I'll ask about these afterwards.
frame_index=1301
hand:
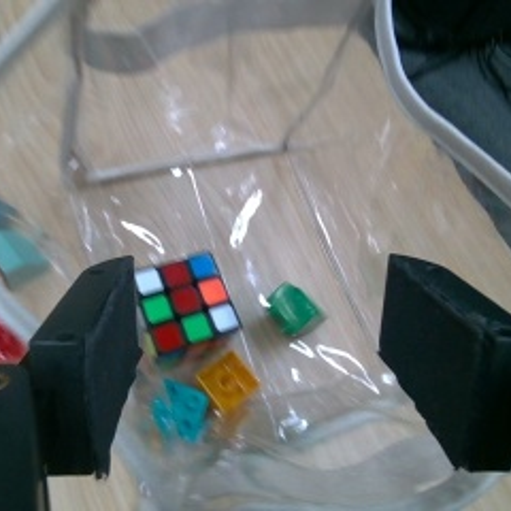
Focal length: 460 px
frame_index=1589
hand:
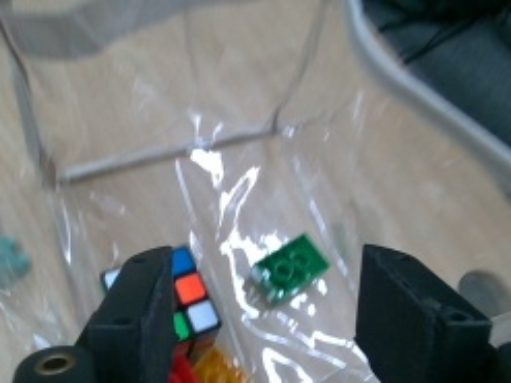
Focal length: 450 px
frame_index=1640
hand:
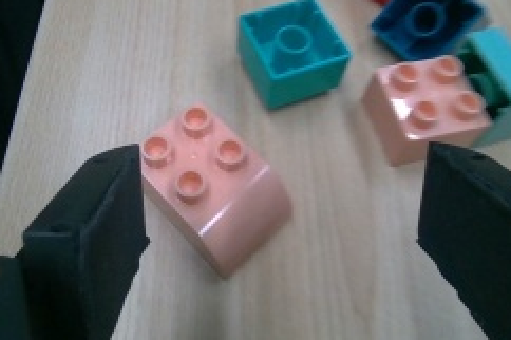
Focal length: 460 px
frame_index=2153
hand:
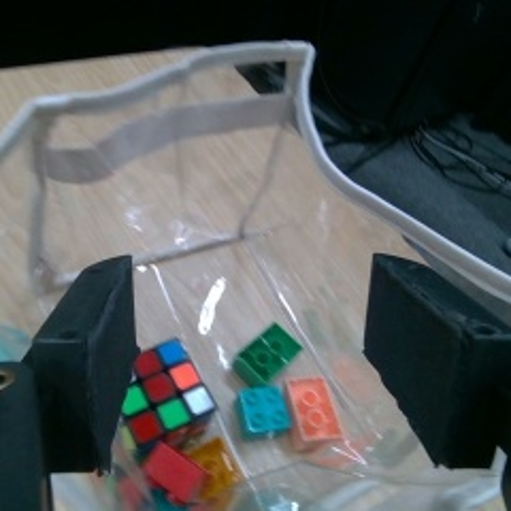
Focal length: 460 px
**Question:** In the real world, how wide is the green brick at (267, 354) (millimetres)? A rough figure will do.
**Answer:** 31 mm

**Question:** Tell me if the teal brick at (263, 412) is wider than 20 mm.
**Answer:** yes

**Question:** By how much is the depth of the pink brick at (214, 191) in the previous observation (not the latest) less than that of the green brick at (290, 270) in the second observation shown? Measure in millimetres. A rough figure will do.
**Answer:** 179 mm

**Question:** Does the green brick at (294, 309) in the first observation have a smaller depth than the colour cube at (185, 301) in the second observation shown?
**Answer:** no

